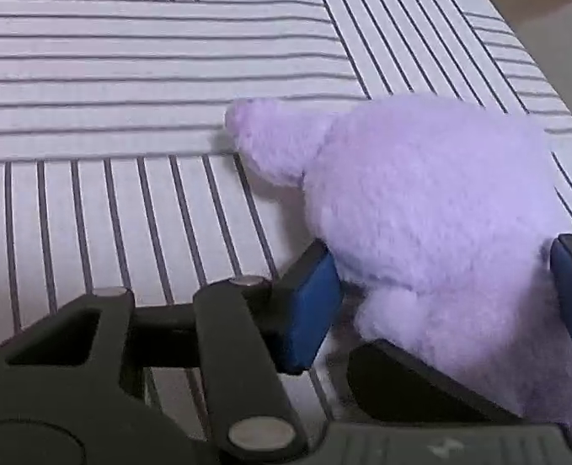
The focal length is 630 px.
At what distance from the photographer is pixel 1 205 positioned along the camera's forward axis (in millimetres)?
161

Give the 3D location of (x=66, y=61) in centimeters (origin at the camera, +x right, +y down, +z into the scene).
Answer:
(-7.5, -5.3, 19.6)

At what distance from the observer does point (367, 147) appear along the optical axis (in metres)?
0.16

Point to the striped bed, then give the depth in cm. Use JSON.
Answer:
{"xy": [13, 56], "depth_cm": 19.0}

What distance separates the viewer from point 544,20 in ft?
2.78

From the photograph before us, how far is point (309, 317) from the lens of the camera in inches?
4.92

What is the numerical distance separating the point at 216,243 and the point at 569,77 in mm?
803

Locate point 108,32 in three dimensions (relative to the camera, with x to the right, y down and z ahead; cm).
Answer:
(-6.5, -6.6, 20.9)

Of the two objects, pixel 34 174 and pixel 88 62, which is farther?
pixel 88 62

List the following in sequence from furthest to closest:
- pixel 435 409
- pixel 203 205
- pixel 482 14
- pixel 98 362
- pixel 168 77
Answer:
1. pixel 482 14
2. pixel 168 77
3. pixel 203 205
4. pixel 435 409
5. pixel 98 362

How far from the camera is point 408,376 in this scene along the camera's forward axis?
0.432ft

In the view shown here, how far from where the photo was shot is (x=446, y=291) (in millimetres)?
145

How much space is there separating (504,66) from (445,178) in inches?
5.48

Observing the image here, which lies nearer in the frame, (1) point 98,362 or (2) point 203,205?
(1) point 98,362

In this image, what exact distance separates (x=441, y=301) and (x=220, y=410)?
0.08 meters

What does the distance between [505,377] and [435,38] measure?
6.79 inches

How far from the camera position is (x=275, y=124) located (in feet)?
0.57

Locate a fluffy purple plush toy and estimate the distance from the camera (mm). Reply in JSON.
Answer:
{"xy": [426, 209], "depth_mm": 147}

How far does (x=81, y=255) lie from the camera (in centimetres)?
16.1
